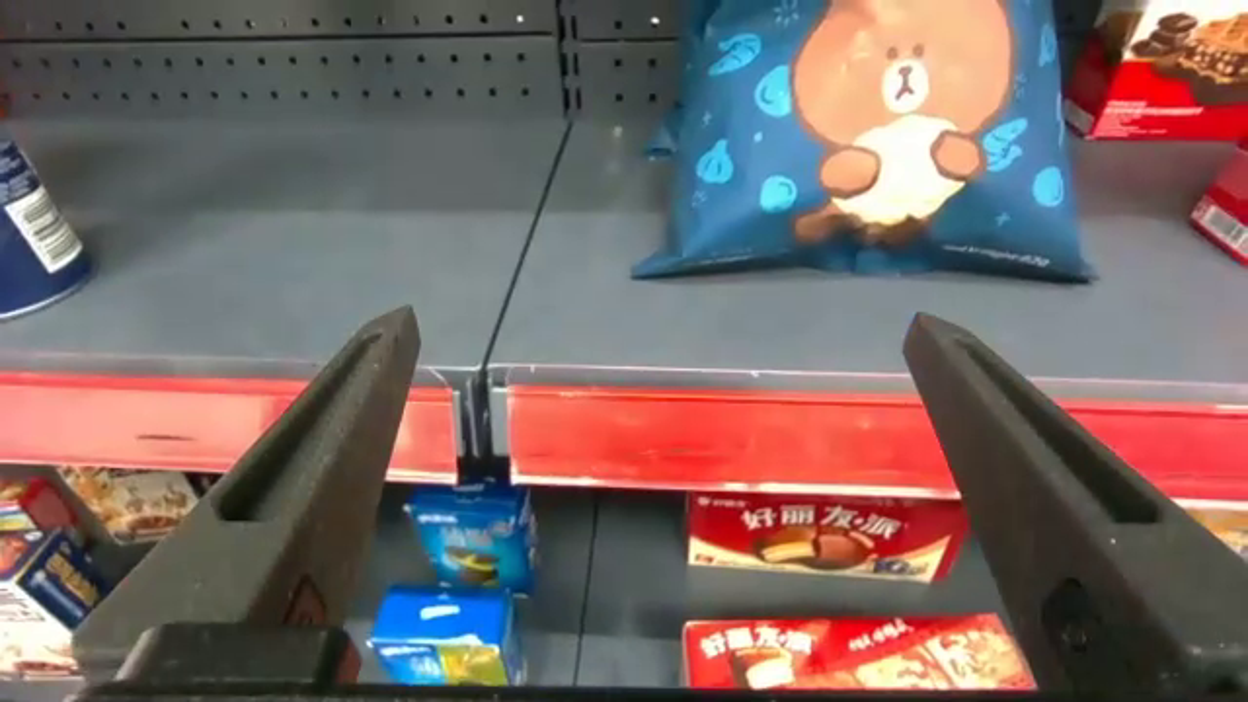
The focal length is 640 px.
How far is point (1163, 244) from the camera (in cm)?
33.2
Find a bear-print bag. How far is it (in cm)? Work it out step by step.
Location: (872, 162)
Edges: (676, 138), (1066, 140)
Apparent size = √((1066 − 676)² + (140 − 138)²) = 390 px
Real size ≈ 16.9 cm
Depth = focal length × real size ÷ apparent size = 640 × 16.9 ÷ 390 = 27.7 cm
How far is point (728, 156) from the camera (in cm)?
29.1
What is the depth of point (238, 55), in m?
0.480
